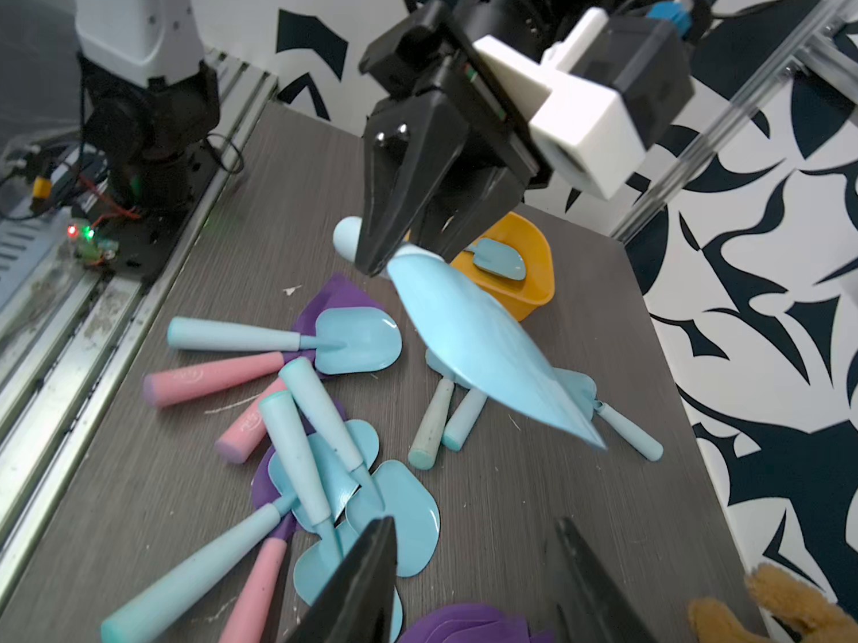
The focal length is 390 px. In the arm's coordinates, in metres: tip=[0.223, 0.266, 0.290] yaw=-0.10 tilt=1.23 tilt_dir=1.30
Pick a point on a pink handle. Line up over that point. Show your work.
Pink handle: at (210, 377)
Going straight down, the gripper lands at: (309, 631)
Offset right in the picture ≈ -0.128 m
Offset up in the picture ≈ 0.150 m
Picture right, in the arm's axes = (cos(yaw), sin(yaw)) = (cos(-0.10), sin(-0.10)) = (0.995, -0.100)
Picture up, in the arm's axes = (-sin(yaw), cos(yaw)) = (0.100, 0.995)
Move = offset right × picture right + offset up × picture up = -0.128 × (0.995, -0.100) + 0.150 × (0.100, 0.995) = (-0.112, 0.162) m
New position = tip + move = (0.223, 0.266) + (-0.112, 0.162) = (0.111, 0.428) m
Length of the move = √((-0.112)² + 0.162²) = 0.197 m
Already lined up (within 0.02 m)? 0.197 ≥ 0.02, so no
